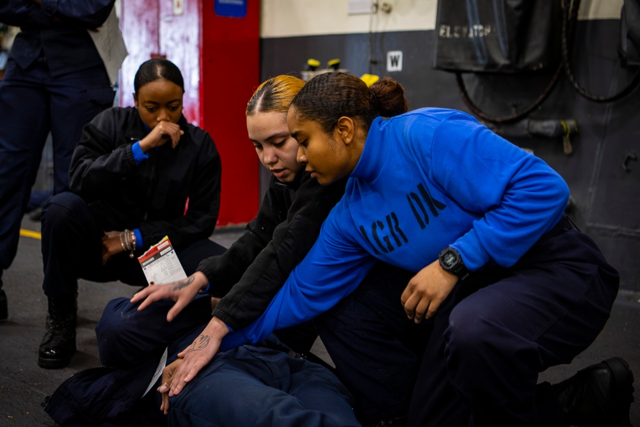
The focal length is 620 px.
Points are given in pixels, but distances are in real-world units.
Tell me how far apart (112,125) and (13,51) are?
2.01 ft

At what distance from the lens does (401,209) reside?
1441 millimetres

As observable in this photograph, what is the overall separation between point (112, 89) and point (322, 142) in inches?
62.9

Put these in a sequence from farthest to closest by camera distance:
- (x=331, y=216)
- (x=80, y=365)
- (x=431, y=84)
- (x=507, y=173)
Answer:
(x=431, y=84) > (x=80, y=365) > (x=331, y=216) > (x=507, y=173)

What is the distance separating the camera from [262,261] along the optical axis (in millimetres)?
1654

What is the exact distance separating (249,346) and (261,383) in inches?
9.1

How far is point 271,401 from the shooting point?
1.37 meters

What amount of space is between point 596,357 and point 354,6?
2.64 m

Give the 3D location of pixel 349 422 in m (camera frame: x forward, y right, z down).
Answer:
(1.39, 0.07, 0.47)

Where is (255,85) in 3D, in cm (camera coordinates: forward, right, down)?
(442, -46, -91)

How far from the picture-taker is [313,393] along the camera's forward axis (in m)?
1.50

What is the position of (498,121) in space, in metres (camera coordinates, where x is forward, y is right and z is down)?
(3.39, 0.98, -0.50)

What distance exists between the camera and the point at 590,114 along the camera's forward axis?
3.14 m

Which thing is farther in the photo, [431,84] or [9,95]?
[431,84]

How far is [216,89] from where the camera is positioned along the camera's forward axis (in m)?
4.23

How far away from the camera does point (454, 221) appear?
1391 millimetres

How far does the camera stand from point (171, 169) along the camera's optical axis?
2.33m

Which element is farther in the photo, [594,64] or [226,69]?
[226,69]

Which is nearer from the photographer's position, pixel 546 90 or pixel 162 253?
pixel 162 253

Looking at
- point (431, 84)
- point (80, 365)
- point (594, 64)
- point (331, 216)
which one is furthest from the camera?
point (431, 84)

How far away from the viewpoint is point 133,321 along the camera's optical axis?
170 centimetres

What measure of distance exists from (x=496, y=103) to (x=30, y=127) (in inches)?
92.8

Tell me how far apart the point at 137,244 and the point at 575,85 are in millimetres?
2252
